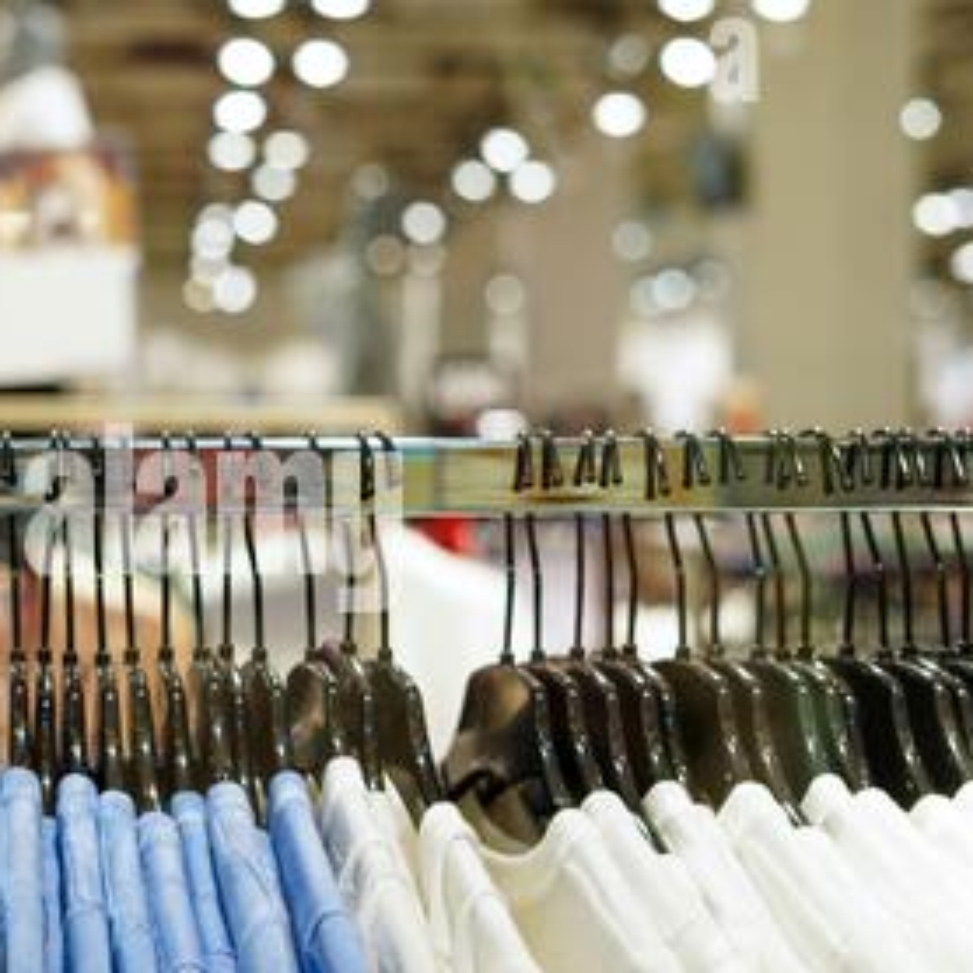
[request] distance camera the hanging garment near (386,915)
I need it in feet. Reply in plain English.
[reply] Looks like 4.5 ft.
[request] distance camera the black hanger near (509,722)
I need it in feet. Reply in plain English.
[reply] Looks like 5.2 ft.
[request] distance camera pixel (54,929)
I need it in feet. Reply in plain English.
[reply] Looks like 4.5 ft.
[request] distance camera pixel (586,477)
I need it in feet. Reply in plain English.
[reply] Looks like 5.0 ft.
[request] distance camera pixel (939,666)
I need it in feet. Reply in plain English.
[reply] Looks like 5.2 ft.
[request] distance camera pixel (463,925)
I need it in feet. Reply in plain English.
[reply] Looks like 4.5 ft.
